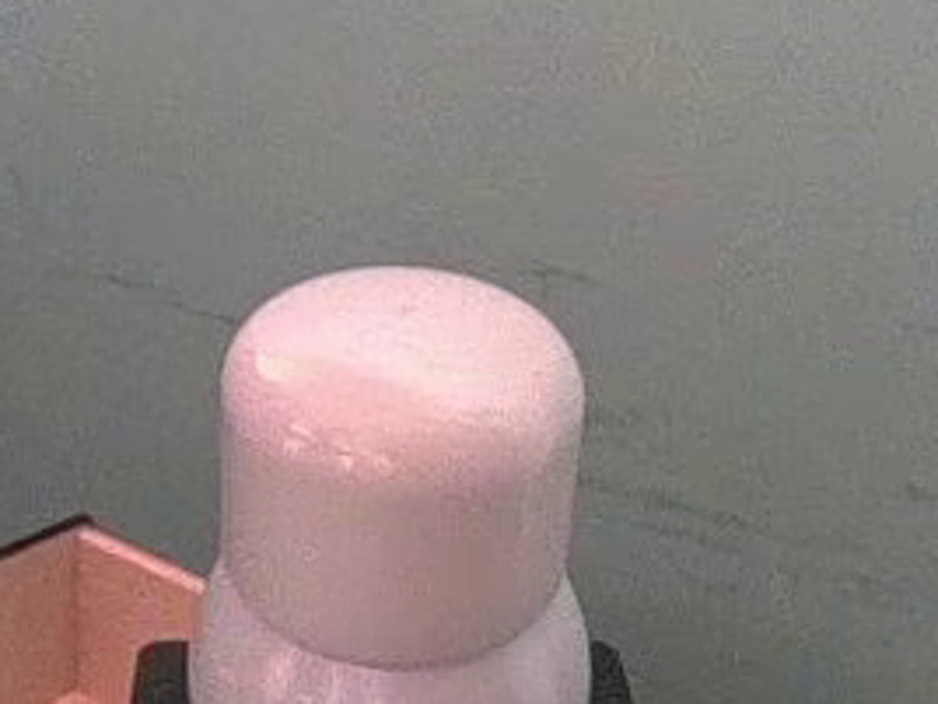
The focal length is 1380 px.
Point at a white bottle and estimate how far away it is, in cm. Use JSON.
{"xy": [386, 660], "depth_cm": 12.3}
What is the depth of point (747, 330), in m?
0.363
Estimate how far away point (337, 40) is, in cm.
42.4
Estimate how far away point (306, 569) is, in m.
0.122
